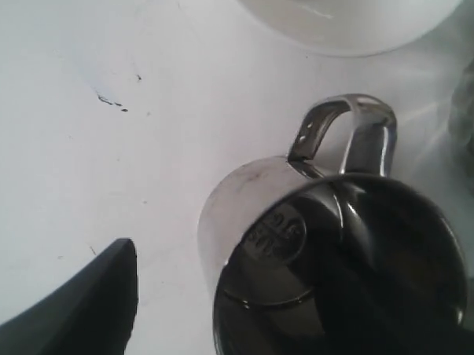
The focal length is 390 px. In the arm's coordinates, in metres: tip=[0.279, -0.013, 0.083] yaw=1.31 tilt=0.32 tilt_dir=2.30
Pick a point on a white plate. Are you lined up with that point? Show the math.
White plate: at (336, 23)
Going straight down, the gripper lands at: (199, 217)
Gap right in the picture ≈ 0.069 m
Gap up in the picture ≈ 0.094 m
Picture right, in the arm's axes = (cos(yaw), sin(yaw)) = (cos(1.31), sin(1.31)) = (0.258, 0.966)
Picture up, in the arm's axes = (-sin(yaw), cos(yaw)) = (-0.966, 0.258)
Move = gap right × picture right + gap up × picture up = 0.069 × (0.258, 0.966) + 0.094 × (-0.966, 0.258) = (-0.073, 0.091) m
Target = tip + move = (0.279, -0.013) + (-0.073, 0.091) = (0.206, 0.078) m
Distance to move = √((-0.073)² + 0.091²) = 0.117 m
Lined up (within 0.02 m)? 0.117 ≥ 0.02, so no
